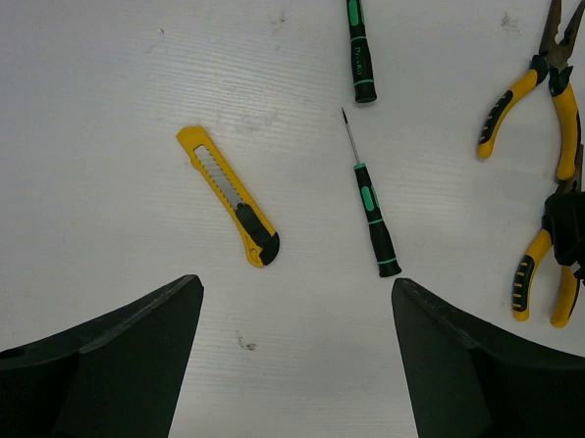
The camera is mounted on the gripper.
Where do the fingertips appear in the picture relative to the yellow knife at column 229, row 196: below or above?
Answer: below
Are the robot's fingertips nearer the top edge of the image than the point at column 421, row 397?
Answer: yes
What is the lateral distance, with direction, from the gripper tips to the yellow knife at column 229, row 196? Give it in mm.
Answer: left 61
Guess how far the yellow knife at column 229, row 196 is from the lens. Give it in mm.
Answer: 313
